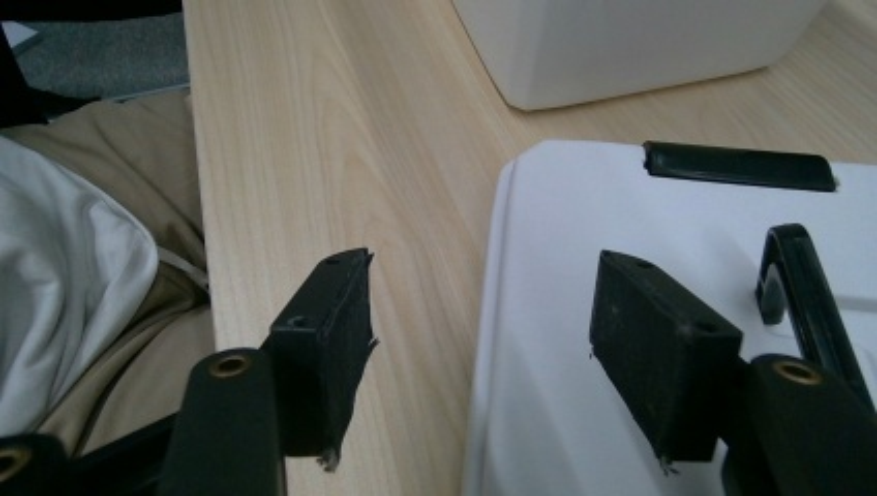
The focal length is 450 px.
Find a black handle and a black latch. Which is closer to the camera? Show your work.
Black handle: at (797, 271), depth ≈ 11.0 cm
Black latch: at (737, 168), depth ≈ 17.3 cm
Compare the depths: 11.0 < 17.3
Answer: black handle
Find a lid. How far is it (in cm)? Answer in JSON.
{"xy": [580, 207], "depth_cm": 16.8}
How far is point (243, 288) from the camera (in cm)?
18.2
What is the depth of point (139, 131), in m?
0.333
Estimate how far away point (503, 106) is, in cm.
23.5
